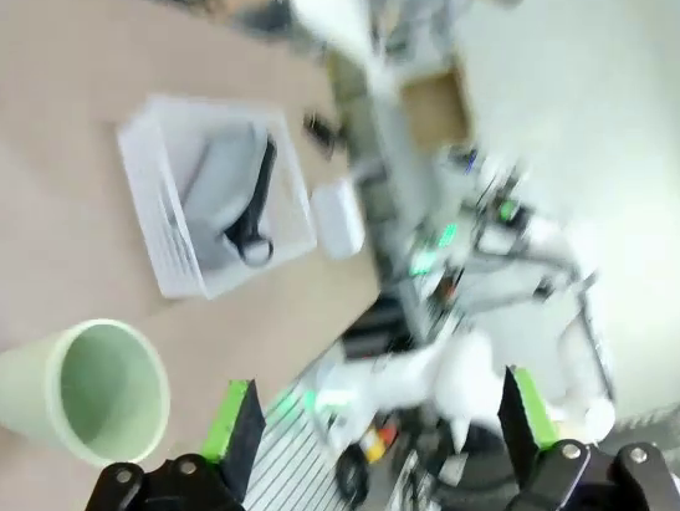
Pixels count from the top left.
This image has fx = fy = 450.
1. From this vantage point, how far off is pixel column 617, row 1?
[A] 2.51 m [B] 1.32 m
[A] 2.51 m
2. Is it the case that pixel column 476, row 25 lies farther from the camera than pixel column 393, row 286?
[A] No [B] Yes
[B] Yes
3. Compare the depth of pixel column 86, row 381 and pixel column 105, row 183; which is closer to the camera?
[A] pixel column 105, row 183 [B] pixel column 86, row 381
[B] pixel column 86, row 381
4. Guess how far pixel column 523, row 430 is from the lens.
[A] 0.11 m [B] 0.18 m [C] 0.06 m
[A] 0.11 m
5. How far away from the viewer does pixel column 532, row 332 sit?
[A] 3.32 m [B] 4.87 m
[A] 3.32 m
